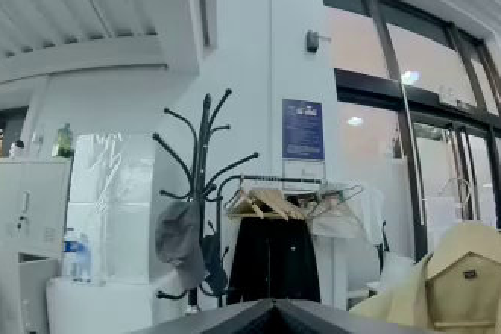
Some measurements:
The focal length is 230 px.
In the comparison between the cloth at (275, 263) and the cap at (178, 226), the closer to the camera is the cap.
